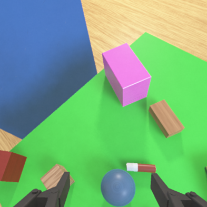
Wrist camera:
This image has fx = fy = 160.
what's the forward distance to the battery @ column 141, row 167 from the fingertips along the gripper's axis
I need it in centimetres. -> approx. 11.7cm
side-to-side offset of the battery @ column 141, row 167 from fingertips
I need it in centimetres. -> right: 6.3cm
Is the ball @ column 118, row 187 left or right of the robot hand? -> right
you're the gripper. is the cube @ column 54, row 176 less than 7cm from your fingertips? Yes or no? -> no
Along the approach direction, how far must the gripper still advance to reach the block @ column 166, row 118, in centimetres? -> approx. 15.7cm
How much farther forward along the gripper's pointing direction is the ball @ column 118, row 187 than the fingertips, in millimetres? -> approx. 68mm
